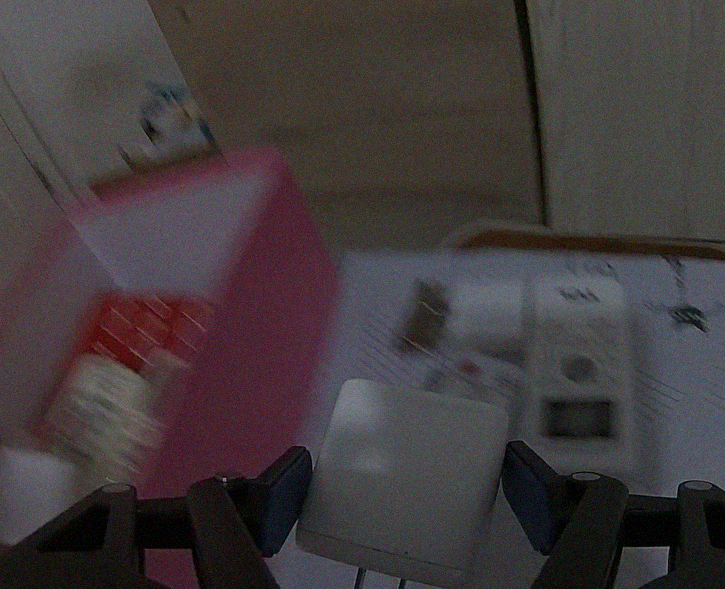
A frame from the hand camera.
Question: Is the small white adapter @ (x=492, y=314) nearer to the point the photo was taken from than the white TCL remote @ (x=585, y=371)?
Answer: no

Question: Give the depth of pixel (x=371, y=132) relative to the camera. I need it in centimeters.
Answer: 63.6

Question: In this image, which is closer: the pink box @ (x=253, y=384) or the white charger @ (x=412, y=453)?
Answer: white charger

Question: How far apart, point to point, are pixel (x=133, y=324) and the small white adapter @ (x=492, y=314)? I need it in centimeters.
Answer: 25.6

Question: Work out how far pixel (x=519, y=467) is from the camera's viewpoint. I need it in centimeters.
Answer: 11.0

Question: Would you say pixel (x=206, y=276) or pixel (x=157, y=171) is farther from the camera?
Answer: pixel (x=157, y=171)

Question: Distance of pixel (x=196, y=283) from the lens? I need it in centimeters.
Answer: 36.9

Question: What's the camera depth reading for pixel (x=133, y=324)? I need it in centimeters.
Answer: 35.5

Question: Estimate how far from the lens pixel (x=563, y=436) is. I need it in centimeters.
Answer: 21.6

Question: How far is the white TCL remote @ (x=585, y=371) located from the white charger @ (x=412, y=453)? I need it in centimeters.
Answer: 15.0

